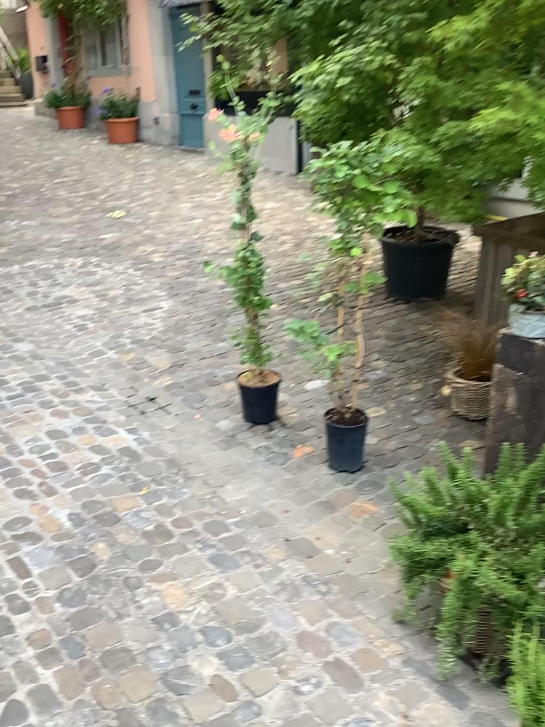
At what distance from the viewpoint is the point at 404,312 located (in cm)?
498

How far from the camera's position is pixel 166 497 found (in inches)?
118

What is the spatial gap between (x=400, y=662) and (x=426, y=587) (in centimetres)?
21

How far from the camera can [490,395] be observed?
2.57 m

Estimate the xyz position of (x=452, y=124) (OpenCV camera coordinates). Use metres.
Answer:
(0.74, -0.98, 3.28)

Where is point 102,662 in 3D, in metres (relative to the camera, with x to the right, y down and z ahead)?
(-0.45, 0.80, 2.14)

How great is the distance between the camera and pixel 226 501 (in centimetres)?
298

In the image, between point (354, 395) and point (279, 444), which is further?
point (354, 395)

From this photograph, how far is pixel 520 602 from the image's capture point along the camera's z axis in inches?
82.5

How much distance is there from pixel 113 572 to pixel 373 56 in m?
2.64

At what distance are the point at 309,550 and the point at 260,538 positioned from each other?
0.18m

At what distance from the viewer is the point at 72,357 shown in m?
4.35

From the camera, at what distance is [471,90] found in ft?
11.7

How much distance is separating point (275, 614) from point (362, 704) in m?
0.42

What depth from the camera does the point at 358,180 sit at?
113 inches

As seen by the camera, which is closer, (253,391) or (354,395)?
(253,391)

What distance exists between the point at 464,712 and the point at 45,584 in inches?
49.9

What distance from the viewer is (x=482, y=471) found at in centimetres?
276

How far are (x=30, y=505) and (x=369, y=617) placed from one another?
4.25 ft

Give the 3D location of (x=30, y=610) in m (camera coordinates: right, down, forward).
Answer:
(-0.70, 0.72, 2.34)
